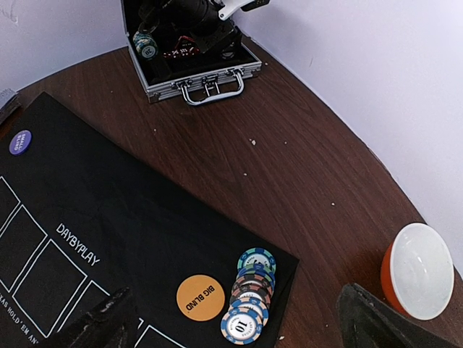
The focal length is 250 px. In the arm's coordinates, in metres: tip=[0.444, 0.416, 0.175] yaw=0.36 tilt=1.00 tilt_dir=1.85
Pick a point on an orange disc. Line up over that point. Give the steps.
Orange disc: at (200, 293)
Where the gripper would land: (219, 312)
Gap right in the image: about -0.019 m
Gap up in the image: about 0.018 m
Image right, in the arm's axes = (cos(yaw), sin(yaw)) = (cos(0.36), sin(0.36)) = (0.936, 0.352)
Image up, in the arm's axes = (-sin(yaw), cos(yaw)) = (-0.352, 0.936)
Move = gap right * image right + gap up * image up = -0.019 * (0.936, 0.352) + 0.018 * (-0.352, 0.936) = (-0.024, 0.010) m
New position = tip + move = (0.444, 0.416) + (-0.024, 0.010) = (0.420, 0.426) m
Length of the move = sqrt((-0.024)^2 + 0.010^2) = 0.026 m
Lined up before the move (within 0.02 m)? 0.026 >= 0.02, so no
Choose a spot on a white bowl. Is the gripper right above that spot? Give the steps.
White bowl: at (422, 264)
Where the gripper would land: (219, 312)
Gap right in the image: about 0.260 m
Gap up in the image: about 0.025 m
Image right, in the arm's axes = (cos(yaw), sin(yaw)) = (cos(0.36), sin(0.36)) = (0.936, 0.352)
Image up, in the arm's axes = (-sin(yaw), cos(yaw)) = (-0.352, 0.936)
Move = gap right * image right + gap up * image up = 0.260 * (0.936, 0.352) + 0.025 * (-0.352, 0.936) = (0.235, 0.115) m
New position = tip + move = (0.444, 0.416) + (0.235, 0.115) = (0.679, 0.531) m
Length of the move = sqrt(0.235^2 + 0.115^2) = 0.262 m
Lined up (within 0.02 m)? 0.262 >= 0.02, so no
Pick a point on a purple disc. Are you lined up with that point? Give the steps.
Purple disc: at (23, 144)
Where the gripper would land: (219, 312)
Gap right in the image: about -0.318 m
Gap up in the image: about 0.191 m
Image right, in the arm's axes = (cos(yaw), sin(yaw)) = (cos(0.36), sin(0.36)) = (0.936, 0.352)
Image up, in the arm's axes = (-sin(yaw), cos(yaw)) = (-0.352, 0.936)
Move = gap right * image right + gap up * image up = -0.318 * (0.936, 0.352) + 0.191 * (-0.352, 0.936) = (-0.365, 0.067) m
New position = tip + move = (0.444, 0.416) + (-0.365, 0.067) = (0.079, 0.483) m
Length of the move = sqrt((-0.365)^2 + 0.067^2) = 0.371 m
Lined up (within 0.02 m)? 0.371 >= 0.02, so no
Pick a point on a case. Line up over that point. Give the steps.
Case: at (166, 79)
Where the gripper would land: (219, 312)
Gap right in the image: about -0.092 m
Gap up in the image: about 0.310 m
Image right, in the arm's axes = (cos(yaw), sin(yaw)) = (cos(0.36), sin(0.36)) = (0.936, 0.352)
Image up, in the arm's axes = (-sin(yaw), cos(yaw)) = (-0.352, 0.936)
Move = gap right * image right + gap up * image up = -0.092 * (0.936, 0.352) + 0.310 * (-0.352, 0.936) = (-0.195, 0.258) m
New position = tip + move = (0.444, 0.416) + (-0.195, 0.258) = (0.249, 0.674) m
Length of the move = sqrt((-0.195)^2 + 0.258^2) = 0.323 m
Lined up before the move (within 0.02 m)? 0.323 >= 0.02, so no
